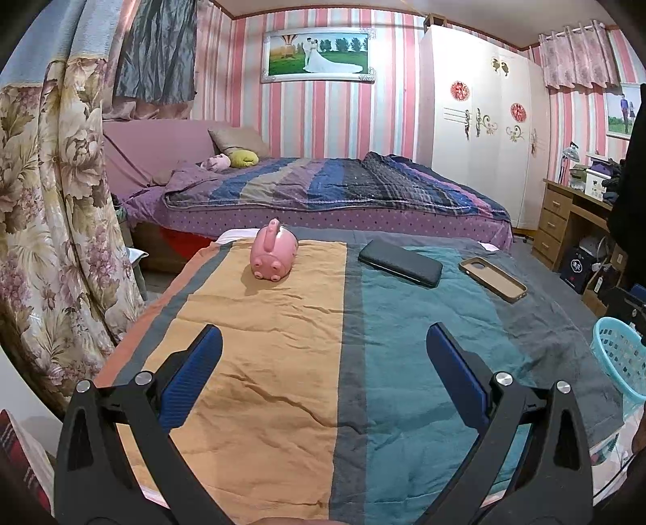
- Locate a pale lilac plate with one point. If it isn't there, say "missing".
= missing
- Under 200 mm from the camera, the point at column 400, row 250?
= no
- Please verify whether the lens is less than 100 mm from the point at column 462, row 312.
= no
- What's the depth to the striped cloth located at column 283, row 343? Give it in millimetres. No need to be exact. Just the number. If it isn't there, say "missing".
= 277
